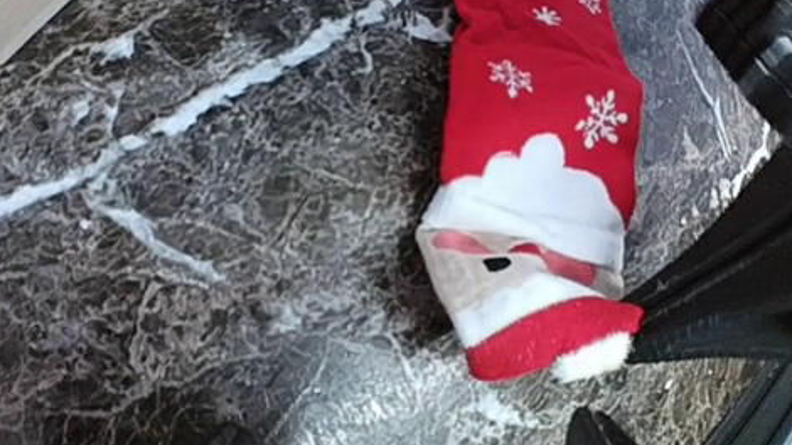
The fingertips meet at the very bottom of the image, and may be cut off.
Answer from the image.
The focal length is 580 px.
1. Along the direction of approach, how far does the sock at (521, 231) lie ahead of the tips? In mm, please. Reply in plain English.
Measured along the approach axis, the fingertips are short of the sock at (521, 231) by 76 mm.
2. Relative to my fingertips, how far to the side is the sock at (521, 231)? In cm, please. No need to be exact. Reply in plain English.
Measured left/right from the fingertips, the sock at (521, 231) sits 3 cm to the right.
